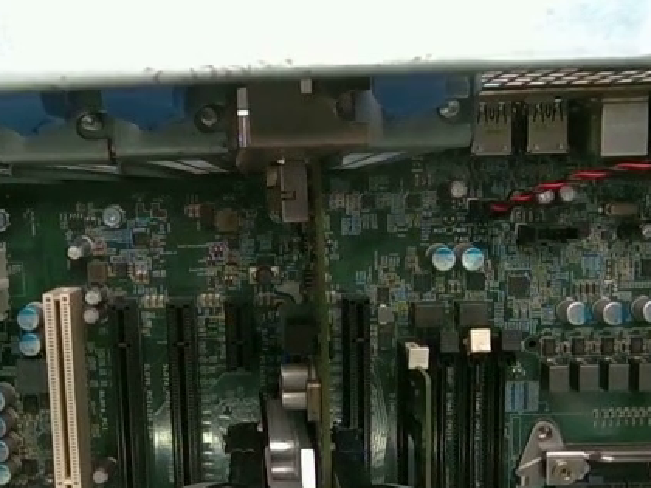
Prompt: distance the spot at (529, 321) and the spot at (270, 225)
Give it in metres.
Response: around 0.097 metres

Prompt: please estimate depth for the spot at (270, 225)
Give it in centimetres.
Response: around 21.4 centimetres

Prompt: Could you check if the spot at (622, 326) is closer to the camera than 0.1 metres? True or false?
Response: false

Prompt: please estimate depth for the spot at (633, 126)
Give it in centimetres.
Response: around 19.3 centimetres

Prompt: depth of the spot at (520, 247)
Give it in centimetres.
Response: around 22.1 centimetres

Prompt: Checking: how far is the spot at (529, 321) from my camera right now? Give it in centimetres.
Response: around 22.4 centimetres

